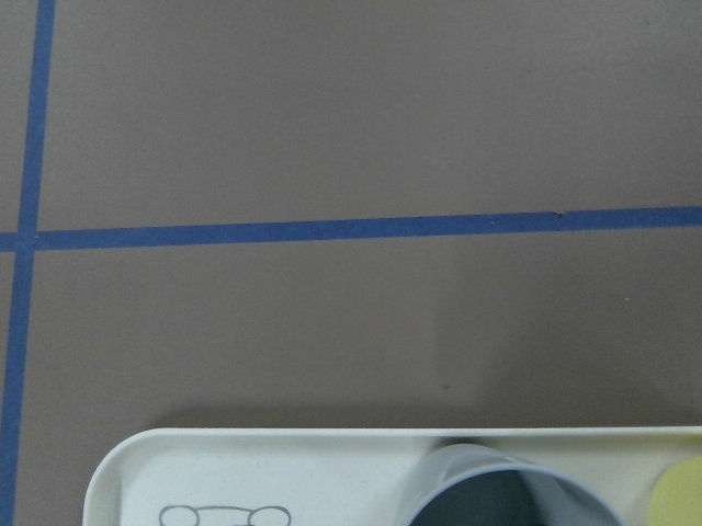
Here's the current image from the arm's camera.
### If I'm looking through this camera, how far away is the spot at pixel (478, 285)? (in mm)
Looks like 247 millimeters.

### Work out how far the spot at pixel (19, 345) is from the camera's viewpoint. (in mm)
I'd estimate 252 millimeters.

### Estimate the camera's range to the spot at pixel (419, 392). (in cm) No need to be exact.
The spot at pixel (419, 392) sits about 24 centimeters away.

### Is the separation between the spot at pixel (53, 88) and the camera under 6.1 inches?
no

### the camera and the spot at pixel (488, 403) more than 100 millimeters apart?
yes

